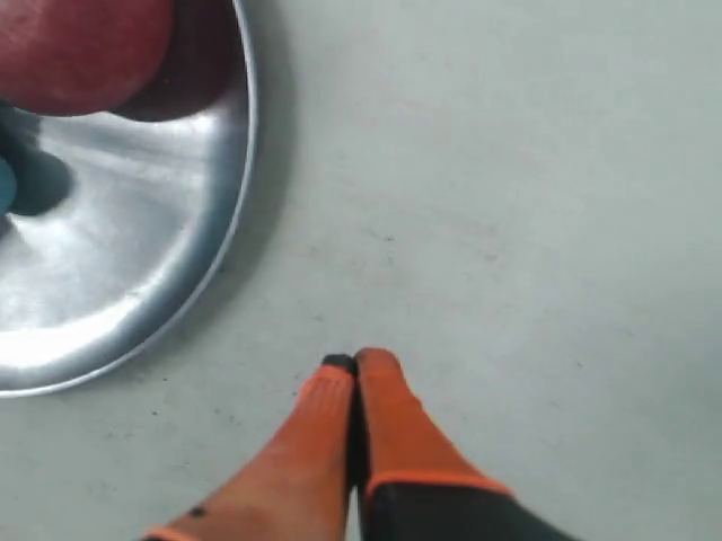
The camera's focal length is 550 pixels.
**Question:** Compute the depth of point 686,97 in camera coordinates. Reply in plain English.
**Answer:** Roughly 8.2 in from the viewpoint.

**Question:** distance between the plate at pixel 124,259 and point 138,374? Reply in plain English.
**Answer:** Just about 2.3 in.

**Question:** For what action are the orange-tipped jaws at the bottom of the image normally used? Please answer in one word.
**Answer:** Gripping

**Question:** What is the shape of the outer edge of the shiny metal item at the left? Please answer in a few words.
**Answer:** Curved, like a circular arc

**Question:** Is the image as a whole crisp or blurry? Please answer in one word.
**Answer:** Blurry

**Question:** The plate at pixel 124,259: less than 20 in from camera? (yes/no)
**Answer:** Yes

